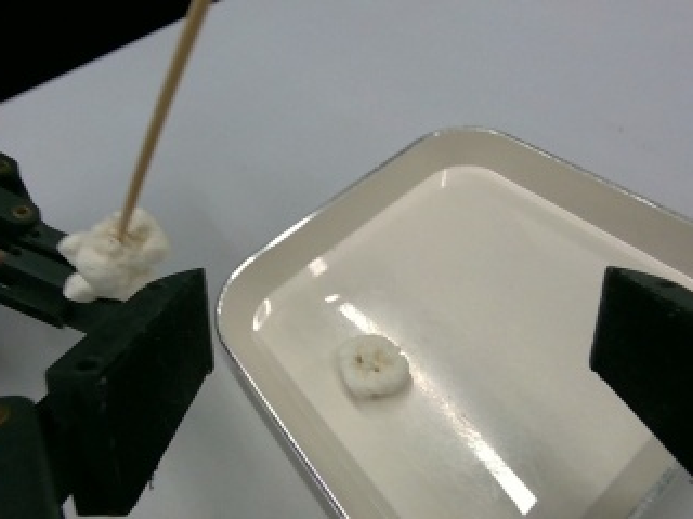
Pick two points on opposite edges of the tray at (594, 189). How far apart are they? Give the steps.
Real span ≈ 15.2 cm
Edge pixels: (319, 210), (667, 478)
Span in the image = √((667 − 319)² + (478 − 210)²) = 439 px
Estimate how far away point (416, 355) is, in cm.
17.2
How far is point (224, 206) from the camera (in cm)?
25.2
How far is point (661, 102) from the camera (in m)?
0.23
